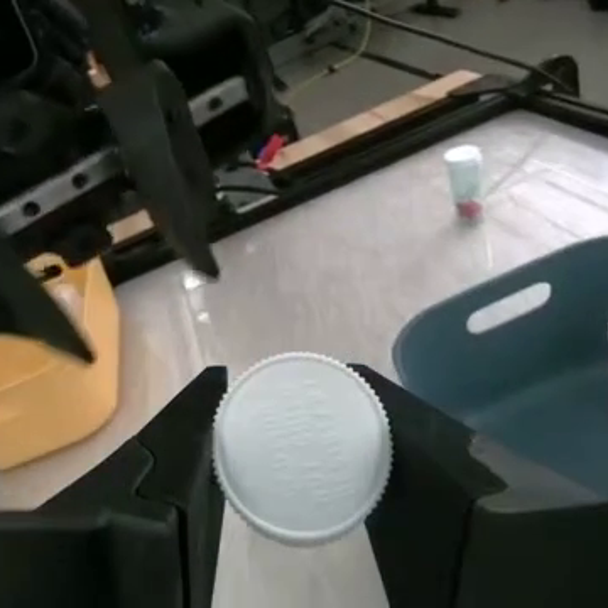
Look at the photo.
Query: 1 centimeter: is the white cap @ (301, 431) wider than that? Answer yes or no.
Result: Yes
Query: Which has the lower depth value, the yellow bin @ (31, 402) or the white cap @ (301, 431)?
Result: The white cap
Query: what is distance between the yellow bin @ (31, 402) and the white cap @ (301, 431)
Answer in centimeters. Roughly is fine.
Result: About 34 centimeters
